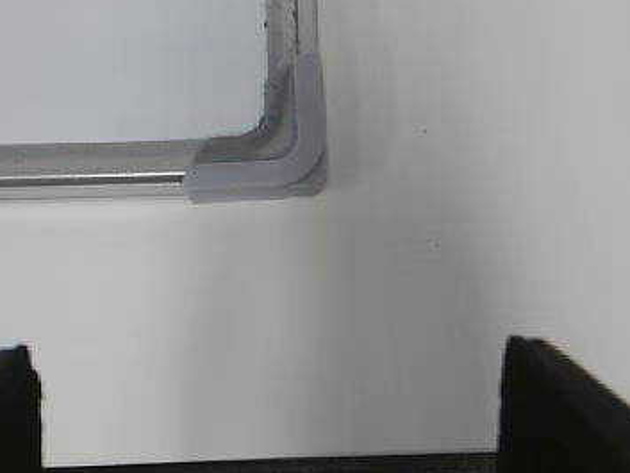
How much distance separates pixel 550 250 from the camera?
0.970 feet

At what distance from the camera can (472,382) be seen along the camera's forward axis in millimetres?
286

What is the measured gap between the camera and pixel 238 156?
0.288 m

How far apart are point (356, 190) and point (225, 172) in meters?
0.046

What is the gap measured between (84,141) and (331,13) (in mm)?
99

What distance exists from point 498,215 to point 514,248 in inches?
0.49

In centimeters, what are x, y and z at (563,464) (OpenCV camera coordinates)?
(2.7, 2.5, 9.7)

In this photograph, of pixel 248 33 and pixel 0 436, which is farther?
pixel 248 33

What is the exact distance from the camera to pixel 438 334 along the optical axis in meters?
0.290

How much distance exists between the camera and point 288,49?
0.299 meters

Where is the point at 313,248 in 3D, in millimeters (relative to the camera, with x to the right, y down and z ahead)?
(-1, 4, 295)

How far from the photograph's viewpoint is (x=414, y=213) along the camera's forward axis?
29.8 centimetres

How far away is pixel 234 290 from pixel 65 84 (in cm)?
9.3

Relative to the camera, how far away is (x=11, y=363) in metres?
0.109

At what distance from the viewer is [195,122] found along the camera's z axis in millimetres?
296

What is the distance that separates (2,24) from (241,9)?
0.085 m

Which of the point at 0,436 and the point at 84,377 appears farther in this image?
the point at 84,377

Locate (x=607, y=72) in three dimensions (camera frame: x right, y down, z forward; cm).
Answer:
(10.1, -5.7, 30.9)

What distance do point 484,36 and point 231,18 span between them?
0.090 metres

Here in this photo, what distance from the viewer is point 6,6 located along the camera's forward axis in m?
0.307

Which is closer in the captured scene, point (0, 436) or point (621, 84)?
point (0, 436)
